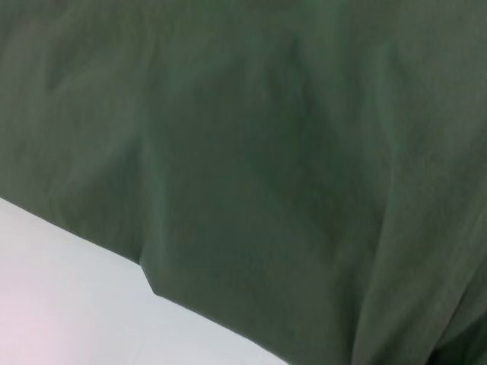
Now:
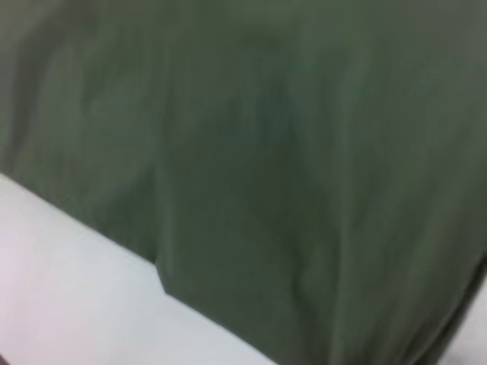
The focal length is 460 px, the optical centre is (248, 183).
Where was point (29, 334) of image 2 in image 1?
out of view
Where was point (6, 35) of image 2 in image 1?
out of view
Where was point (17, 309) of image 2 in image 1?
out of view
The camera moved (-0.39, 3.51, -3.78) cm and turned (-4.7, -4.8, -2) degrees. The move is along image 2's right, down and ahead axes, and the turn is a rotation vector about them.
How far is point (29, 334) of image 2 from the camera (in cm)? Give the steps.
Match in image 1: out of view, so can't triangulate
Estimated depth: about 36.1 cm
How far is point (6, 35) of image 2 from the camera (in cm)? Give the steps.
Match in image 1: out of view, so can't triangulate
Estimated depth: about 46.5 cm
